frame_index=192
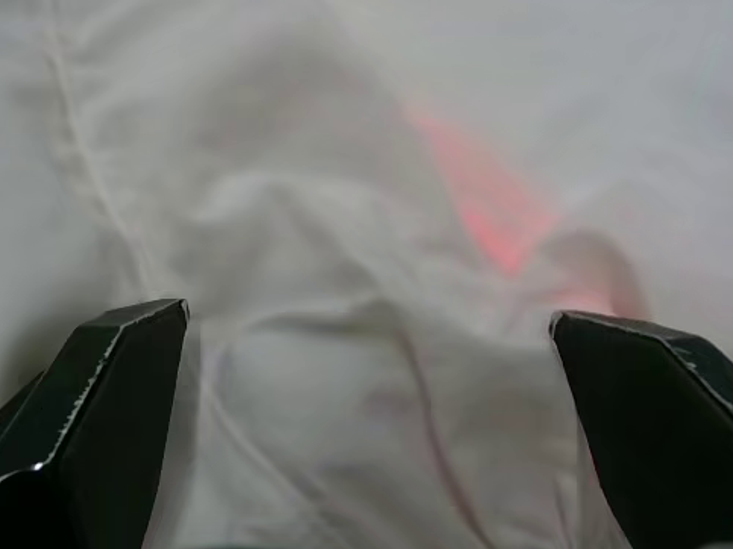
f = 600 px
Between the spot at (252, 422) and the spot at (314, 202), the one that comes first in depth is the spot at (252, 422).
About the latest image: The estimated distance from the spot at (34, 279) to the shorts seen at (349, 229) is 5.3 cm.
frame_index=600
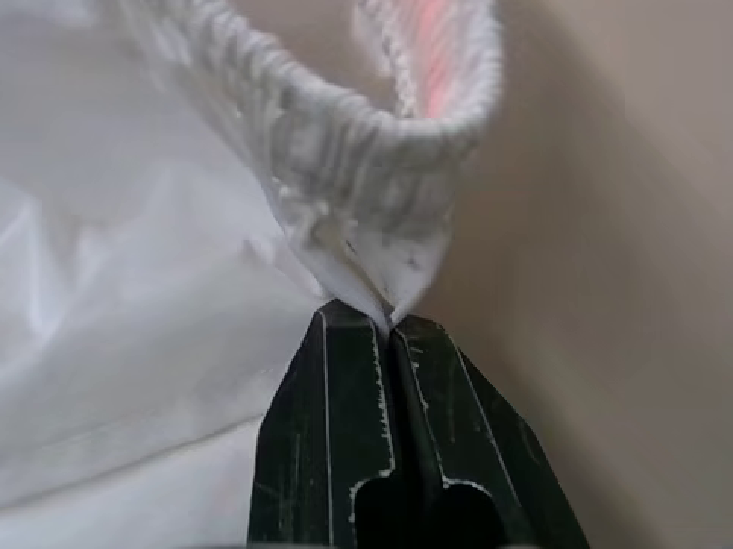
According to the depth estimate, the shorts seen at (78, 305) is 11.3 cm from the camera.
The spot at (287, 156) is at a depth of 6.9 cm.
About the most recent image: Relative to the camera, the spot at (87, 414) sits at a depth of 10.9 cm.
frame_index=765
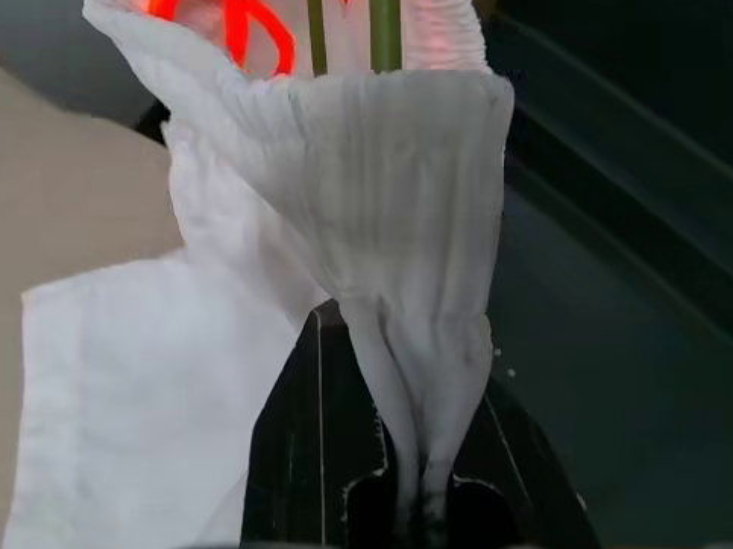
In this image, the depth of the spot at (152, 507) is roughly 28.5 cm.
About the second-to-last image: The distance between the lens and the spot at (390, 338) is 7.4 cm.
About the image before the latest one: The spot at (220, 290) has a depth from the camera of 10.4 cm.
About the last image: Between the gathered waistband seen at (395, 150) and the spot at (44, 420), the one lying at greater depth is the spot at (44, 420).
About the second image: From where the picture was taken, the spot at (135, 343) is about 10.7 cm away.
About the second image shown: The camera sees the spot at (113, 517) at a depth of 10.5 cm.
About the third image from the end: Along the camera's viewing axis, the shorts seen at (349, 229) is 10.9 cm out.
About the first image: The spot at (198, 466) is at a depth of 8.9 cm.
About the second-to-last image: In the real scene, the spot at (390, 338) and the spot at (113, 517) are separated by 6.7 cm, point to point.
